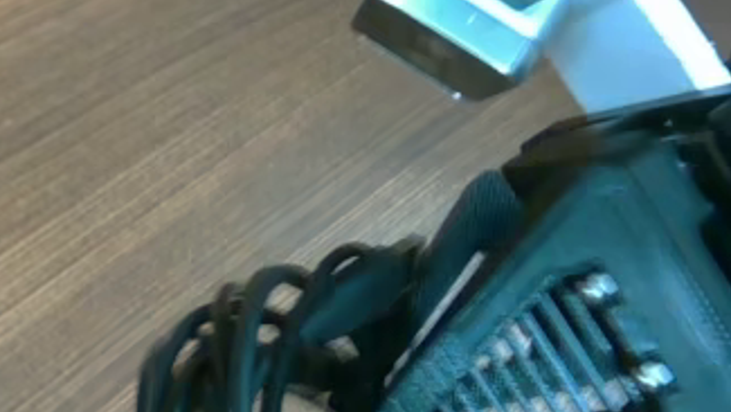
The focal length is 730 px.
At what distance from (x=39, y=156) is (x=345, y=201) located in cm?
16.8

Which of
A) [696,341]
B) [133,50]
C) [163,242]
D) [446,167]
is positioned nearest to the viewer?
[696,341]

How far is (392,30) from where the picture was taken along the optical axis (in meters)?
0.177

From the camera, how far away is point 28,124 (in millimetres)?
372

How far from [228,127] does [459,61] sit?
10.22 inches

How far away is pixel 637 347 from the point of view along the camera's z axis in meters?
0.149

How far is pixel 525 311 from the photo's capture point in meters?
0.152

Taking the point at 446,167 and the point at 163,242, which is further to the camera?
the point at 446,167

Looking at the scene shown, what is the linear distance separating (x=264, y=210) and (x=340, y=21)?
151mm

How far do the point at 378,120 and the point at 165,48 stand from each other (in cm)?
13.3

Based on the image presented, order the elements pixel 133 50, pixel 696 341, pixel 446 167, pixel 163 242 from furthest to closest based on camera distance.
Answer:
pixel 446 167 > pixel 133 50 > pixel 163 242 > pixel 696 341

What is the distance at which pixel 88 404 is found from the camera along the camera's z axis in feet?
1.025

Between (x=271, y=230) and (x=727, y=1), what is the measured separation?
1.366ft

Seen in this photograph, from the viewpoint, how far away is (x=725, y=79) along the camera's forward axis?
0.174 meters

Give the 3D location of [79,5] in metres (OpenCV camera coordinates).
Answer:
(-0.169, -0.119, 0.421)

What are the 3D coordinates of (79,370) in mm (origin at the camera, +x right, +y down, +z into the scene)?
(-133, 76, 318)

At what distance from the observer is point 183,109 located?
1.342ft

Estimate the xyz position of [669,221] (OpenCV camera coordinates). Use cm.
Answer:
(5.4, 0.3, 14.4)

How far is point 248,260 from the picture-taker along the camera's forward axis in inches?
14.81

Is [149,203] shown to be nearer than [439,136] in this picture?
Yes

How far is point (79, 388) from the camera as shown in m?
0.314

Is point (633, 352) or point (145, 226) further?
point (145, 226)

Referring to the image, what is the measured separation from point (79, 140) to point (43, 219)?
0.051m
